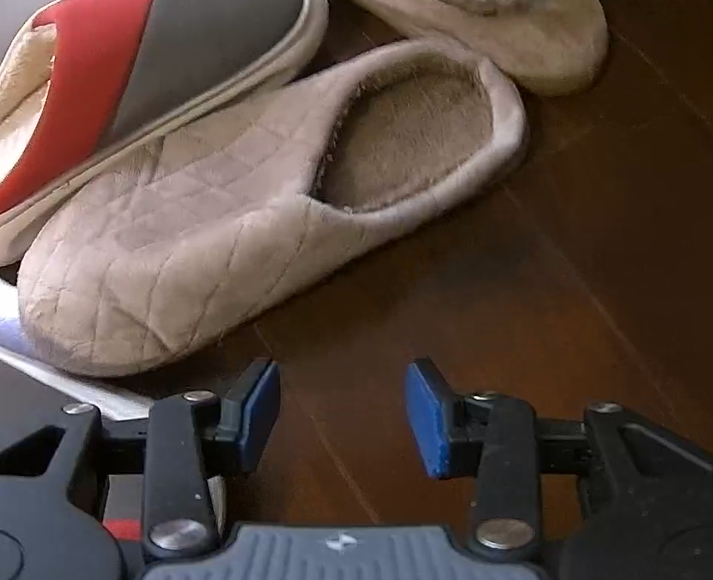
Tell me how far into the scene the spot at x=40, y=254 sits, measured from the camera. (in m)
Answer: 0.234 m
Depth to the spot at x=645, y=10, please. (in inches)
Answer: 12.2 in
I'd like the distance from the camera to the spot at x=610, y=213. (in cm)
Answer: 26.6 cm
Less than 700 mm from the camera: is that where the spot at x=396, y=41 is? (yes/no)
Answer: Yes
